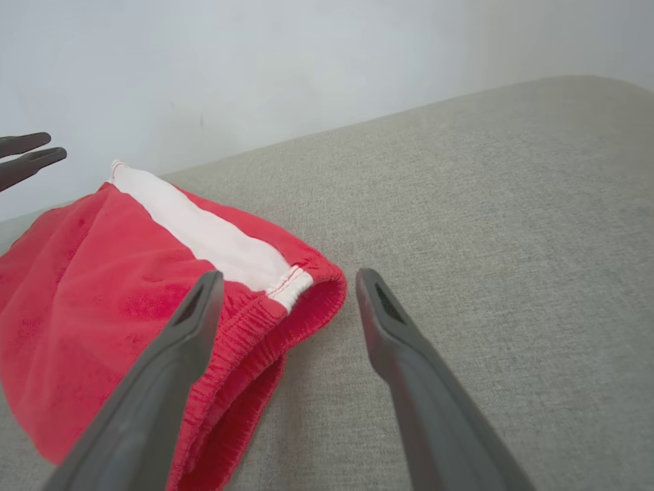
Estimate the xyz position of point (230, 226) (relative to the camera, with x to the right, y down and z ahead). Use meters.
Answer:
(-0.061, -0.012, 0.207)

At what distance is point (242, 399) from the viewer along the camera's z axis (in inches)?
5.72

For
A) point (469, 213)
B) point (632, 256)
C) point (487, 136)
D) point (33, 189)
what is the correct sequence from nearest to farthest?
1. point (632, 256)
2. point (469, 213)
3. point (487, 136)
4. point (33, 189)

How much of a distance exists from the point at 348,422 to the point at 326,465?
0.019 meters

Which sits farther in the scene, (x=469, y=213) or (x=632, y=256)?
(x=469, y=213)

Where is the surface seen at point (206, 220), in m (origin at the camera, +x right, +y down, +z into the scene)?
(-0.081, -0.017, 0.221)

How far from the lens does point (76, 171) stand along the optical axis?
1.899 ft

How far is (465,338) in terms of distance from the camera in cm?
15.2

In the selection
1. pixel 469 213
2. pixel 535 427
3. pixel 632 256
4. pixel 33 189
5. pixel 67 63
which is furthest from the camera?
pixel 33 189

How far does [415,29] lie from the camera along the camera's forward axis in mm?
473

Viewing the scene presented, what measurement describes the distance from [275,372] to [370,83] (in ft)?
1.557

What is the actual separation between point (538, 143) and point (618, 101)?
0.112m

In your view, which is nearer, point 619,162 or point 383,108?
point 619,162

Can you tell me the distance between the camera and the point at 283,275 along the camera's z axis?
15.3cm

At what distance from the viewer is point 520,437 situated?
12.1 centimetres

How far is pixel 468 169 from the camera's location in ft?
0.812

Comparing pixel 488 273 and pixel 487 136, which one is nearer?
pixel 488 273

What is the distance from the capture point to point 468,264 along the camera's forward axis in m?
0.182

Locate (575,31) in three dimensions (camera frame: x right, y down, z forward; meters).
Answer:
(0.333, -0.287, 0.476)

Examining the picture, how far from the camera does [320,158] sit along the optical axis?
317 millimetres

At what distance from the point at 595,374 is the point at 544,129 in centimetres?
21.0

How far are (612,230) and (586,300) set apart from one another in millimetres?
52

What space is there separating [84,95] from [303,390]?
0.597 metres
